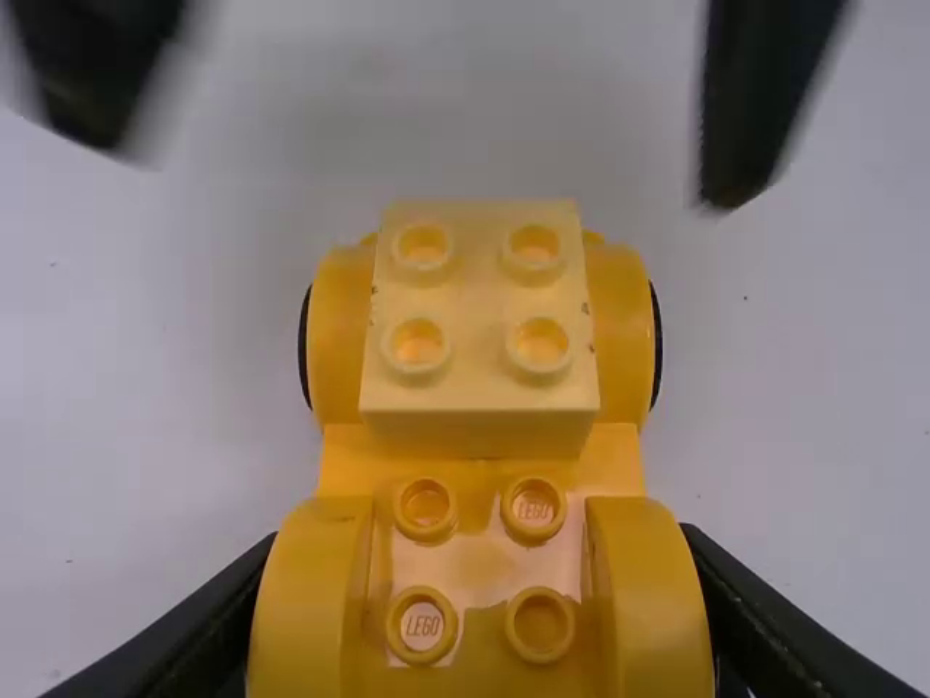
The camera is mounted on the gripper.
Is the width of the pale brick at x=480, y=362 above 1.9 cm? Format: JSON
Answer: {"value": true}
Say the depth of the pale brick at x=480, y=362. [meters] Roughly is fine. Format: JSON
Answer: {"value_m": 0.08}
